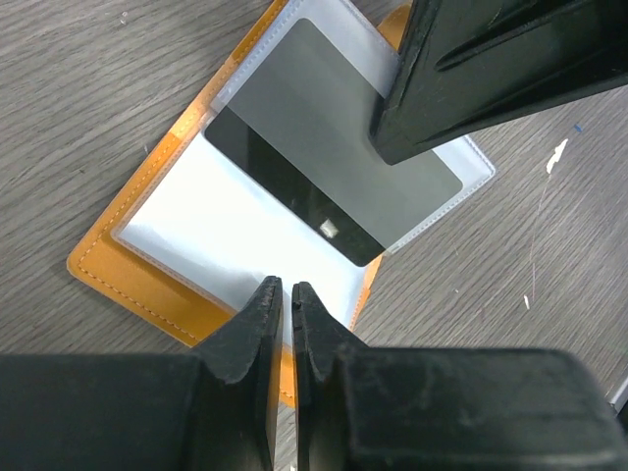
<question>In the actual world, the orange card holder at pixel column 103, row 264 is how far from the thin credit card at pixel column 287, row 130? I need it in cm.</question>
<answer>Close to 7.8 cm.</answer>
<question>What's the actual width across the thin credit card at pixel column 287, row 130? I need it in cm.</question>
<answer>Probably around 4.7 cm.</answer>
<question>Along its longest axis, how long is the thin credit card at pixel column 287, row 130? I need it in cm.</question>
<answer>I'd guess 8.2 cm.</answer>
